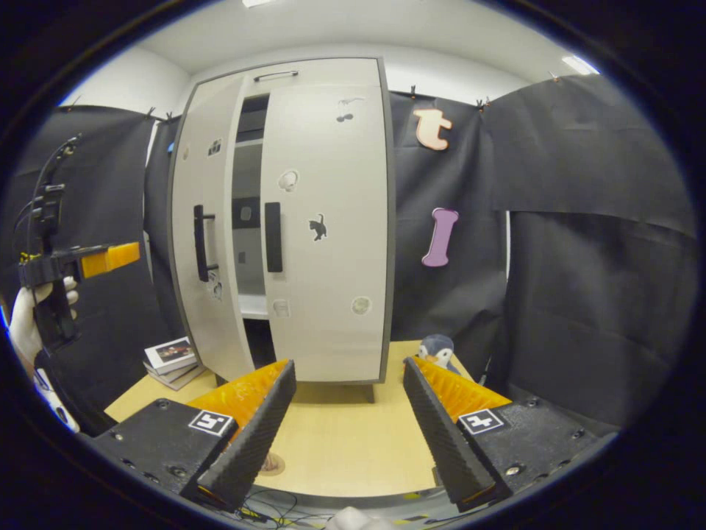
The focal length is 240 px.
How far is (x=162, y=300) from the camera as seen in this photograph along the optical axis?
902 mm

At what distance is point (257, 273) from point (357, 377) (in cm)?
47.0

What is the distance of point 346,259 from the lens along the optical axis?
17.42 inches

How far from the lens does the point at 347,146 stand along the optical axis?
39.5cm

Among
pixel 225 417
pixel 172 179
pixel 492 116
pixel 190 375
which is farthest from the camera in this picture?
pixel 492 116

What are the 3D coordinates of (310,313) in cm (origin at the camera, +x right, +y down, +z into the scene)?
(-8.5, 11.0, 46.2)

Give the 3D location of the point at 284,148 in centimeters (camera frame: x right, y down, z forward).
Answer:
(-12.8, -25.4, 38.7)

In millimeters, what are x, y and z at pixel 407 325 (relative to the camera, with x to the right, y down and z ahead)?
(267, 336, 1101)

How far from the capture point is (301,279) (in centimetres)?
44.5

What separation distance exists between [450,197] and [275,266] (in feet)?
2.762

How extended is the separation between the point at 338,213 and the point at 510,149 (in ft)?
2.959

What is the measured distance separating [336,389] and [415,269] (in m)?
0.661

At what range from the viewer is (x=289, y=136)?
1.253 feet

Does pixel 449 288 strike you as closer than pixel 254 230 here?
No

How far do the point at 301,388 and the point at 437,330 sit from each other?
0.769m

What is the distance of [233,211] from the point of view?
2.217ft

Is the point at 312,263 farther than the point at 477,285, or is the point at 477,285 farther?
the point at 477,285

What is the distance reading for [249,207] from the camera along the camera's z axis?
2.209ft

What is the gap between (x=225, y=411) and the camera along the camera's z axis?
73mm

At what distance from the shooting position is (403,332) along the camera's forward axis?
1109mm

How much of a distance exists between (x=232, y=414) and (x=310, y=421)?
1.860ft

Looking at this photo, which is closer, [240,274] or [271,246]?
[271,246]

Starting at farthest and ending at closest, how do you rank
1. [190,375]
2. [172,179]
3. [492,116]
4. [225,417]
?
[492,116], [190,375], [172,179], [225,417]
